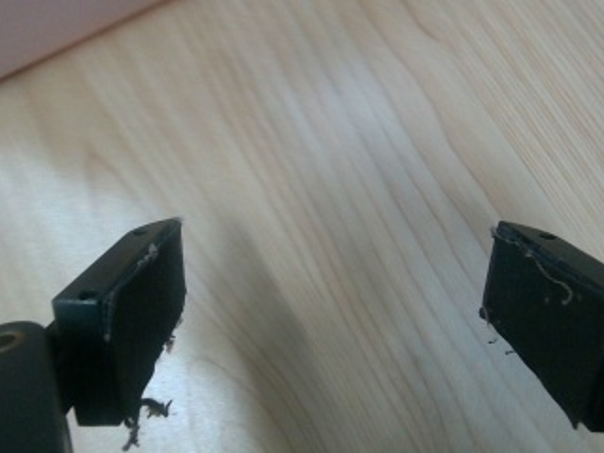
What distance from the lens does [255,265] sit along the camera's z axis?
134 mm

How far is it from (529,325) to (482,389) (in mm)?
59

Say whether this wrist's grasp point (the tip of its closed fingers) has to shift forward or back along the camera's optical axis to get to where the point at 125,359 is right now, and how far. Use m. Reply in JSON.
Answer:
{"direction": "back", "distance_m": 0.043}

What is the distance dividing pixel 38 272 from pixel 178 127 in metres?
0.065

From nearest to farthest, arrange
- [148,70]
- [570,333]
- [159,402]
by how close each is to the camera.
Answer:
[570,333]
[159,402]
[148,70]

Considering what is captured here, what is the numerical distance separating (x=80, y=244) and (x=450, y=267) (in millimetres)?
122

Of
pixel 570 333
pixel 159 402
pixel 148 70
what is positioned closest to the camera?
pixel 570 333

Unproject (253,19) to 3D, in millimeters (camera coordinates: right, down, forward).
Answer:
(-18, -77, 151)

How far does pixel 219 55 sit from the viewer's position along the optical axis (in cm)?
14.7

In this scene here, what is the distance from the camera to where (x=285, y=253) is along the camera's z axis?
13.5cm

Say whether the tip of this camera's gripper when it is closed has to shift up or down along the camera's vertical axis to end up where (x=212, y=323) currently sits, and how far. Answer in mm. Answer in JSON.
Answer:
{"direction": "down", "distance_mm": 24}

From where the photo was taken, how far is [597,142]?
0.151 metres

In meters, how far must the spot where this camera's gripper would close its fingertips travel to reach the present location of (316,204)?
0.030

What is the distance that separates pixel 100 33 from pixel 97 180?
0.183ft

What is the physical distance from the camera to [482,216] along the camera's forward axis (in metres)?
0.143

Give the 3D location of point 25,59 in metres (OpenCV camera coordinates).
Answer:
(-0.096, -0.058, 0.140)

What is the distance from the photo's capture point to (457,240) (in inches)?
5.52

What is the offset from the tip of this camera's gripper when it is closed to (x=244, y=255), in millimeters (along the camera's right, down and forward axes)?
(-25, 3, 22)

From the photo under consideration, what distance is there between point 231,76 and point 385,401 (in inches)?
4.78

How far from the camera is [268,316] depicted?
5.16 inches

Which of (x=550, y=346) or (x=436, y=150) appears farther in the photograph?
(x=436, y=150)

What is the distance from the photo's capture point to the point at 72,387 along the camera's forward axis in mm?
66

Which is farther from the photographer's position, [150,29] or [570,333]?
[150,29]

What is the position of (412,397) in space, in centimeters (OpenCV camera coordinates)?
(3.5, 5.4, 13.0)

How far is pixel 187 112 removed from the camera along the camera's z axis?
14.2 centimetres

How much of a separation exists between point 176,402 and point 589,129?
17.2 cm

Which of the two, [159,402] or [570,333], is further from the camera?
[159,402]
